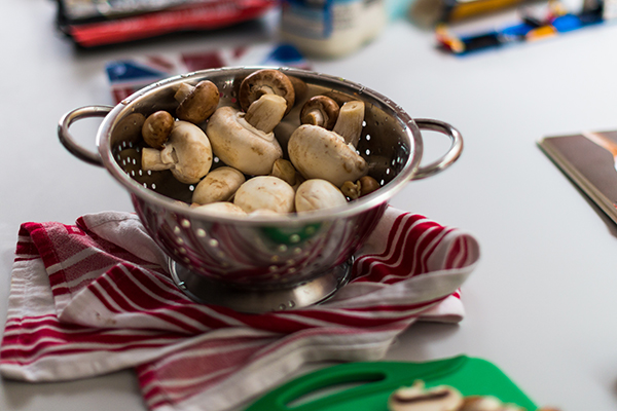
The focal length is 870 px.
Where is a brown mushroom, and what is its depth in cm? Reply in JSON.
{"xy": [265, 87], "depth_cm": 68.6}
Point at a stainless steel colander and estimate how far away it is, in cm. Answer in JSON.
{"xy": [258, 243], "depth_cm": 56.1}
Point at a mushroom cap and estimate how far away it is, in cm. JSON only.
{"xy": [324, 155], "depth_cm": 64.0}
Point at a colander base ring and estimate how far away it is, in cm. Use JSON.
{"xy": [259, 295], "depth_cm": 62.5}
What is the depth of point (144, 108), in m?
0.67
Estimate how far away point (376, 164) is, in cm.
68.8
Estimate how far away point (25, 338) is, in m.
0.60
